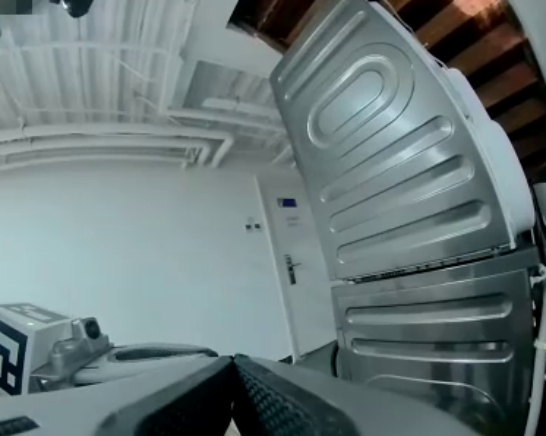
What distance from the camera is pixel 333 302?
2.118 feet

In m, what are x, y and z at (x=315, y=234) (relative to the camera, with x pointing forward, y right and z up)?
(2.670, 0.512, -0.198)

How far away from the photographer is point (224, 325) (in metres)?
1.758

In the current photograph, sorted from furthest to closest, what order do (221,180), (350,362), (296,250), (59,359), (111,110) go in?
(296,250)
(221,180)
(111,110)
(350,362)
(59,359)

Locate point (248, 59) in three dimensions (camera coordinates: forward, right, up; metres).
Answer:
(1.352, -0.135, 1.084)

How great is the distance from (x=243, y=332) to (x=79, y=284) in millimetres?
1463

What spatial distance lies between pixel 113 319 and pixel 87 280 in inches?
14.91

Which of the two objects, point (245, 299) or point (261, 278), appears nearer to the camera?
point (245, 299)

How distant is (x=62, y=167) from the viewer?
56.55 inches

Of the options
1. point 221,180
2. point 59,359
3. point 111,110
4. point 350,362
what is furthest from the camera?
point 221,180

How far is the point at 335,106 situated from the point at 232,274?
168.5 centimetres

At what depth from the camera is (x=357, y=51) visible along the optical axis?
532 mm

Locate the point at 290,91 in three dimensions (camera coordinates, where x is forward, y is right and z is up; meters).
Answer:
(0.752, 0.072, 0.451)

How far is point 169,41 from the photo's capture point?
119.9cm

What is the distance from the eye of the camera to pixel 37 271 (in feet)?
3.595

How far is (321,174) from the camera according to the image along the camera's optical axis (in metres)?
0.674

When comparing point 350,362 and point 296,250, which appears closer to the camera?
point 350,362

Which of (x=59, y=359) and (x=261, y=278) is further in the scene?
(x=261, y=278)

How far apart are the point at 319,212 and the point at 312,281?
1921mm

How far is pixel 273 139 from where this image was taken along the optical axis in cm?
253.1

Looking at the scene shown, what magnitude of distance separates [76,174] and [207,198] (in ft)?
4.077

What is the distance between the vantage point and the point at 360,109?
21.73 inches

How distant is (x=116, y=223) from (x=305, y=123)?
1.673 m
